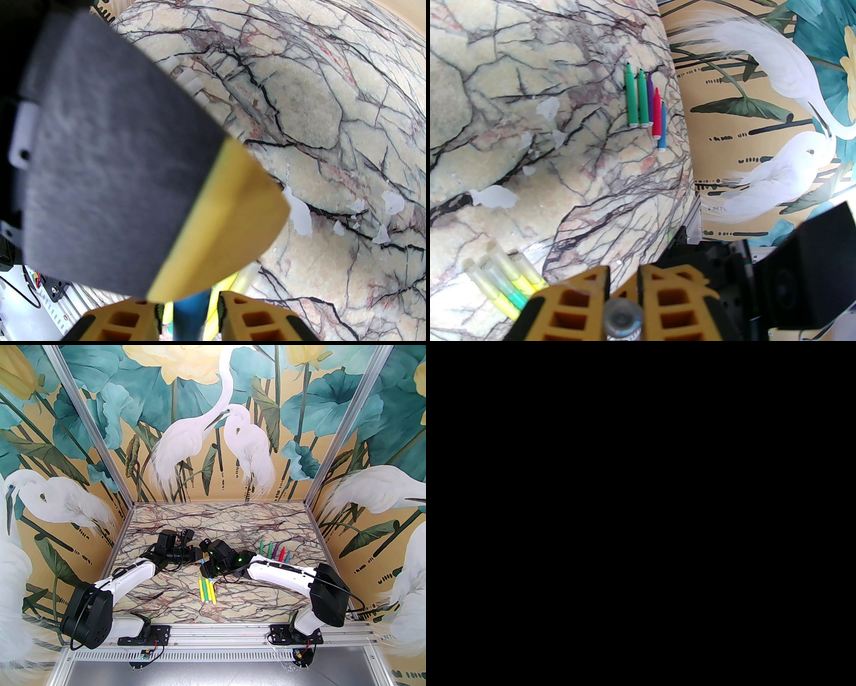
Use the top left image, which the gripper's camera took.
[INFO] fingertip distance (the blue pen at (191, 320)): 0.7 inches
